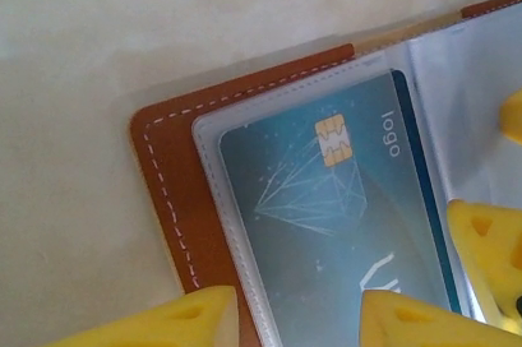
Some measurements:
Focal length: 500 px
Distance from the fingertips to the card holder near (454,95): eight centimetres.
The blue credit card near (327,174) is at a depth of twelve centimetres.
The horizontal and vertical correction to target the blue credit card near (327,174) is one centimetre to the right and one centimetre up.
